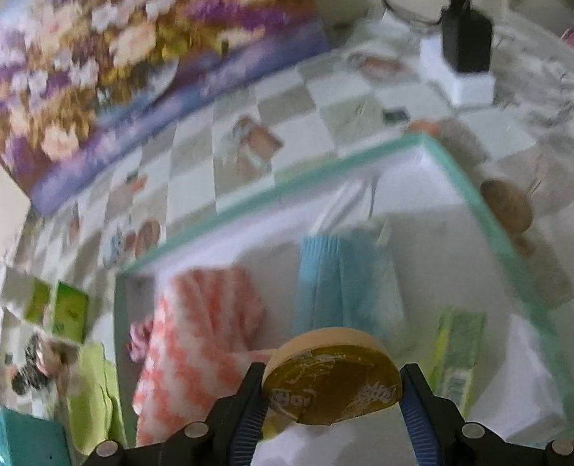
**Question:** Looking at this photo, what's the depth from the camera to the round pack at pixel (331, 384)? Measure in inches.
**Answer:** about 3.8 inches

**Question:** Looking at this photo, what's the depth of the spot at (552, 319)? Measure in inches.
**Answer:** about 5.8 inches

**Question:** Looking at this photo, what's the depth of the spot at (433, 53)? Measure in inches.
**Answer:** about 11.4 inches

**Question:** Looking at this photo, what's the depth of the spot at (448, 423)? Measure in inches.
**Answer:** about 2.6 inches

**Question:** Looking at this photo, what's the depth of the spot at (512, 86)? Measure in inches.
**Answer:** about 10.4 inches

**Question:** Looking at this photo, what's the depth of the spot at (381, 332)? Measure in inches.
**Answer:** about 6.6 inches

